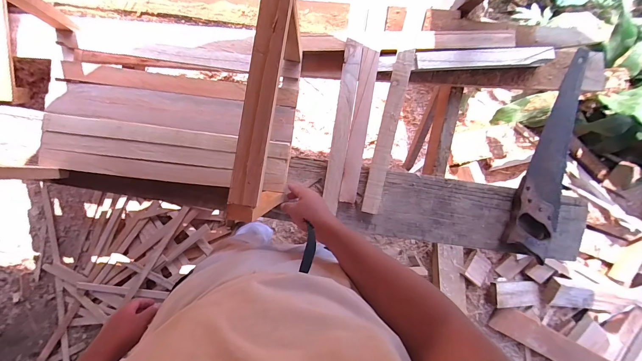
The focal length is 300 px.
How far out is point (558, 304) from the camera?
128.5 cm

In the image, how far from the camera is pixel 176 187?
2.255 ft

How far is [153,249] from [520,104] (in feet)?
4.999

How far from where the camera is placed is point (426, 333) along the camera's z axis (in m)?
0.367

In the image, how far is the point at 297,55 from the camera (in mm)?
666

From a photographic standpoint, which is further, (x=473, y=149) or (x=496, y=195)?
(x=473, y=149)

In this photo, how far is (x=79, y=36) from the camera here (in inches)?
25.59

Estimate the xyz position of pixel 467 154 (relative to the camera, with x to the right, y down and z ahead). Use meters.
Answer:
(0.579, -0.104, 1.200)

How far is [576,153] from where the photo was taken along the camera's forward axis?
1.239 m

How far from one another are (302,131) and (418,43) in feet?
1.923

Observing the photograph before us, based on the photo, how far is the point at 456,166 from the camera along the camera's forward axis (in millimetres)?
1213

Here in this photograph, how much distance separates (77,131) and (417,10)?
30.95 inches

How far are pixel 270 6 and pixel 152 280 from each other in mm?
1266

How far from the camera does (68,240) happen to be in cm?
131.0

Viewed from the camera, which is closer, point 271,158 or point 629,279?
point 271,158

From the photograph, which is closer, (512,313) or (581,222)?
(581,222)

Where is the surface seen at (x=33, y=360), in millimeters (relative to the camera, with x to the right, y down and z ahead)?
(-1206, 756, 1277)

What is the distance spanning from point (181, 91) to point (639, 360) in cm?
212.9

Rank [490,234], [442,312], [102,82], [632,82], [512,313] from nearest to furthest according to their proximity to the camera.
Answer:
[442,312], [102,82], [490,234], [632,82], [512,313]

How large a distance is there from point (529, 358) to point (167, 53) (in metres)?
1.710

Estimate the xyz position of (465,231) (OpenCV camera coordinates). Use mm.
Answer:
(339, 118, 712)

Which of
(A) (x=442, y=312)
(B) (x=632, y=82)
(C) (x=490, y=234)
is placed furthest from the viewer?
(B) (x=632, y=82)

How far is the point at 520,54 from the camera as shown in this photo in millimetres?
683
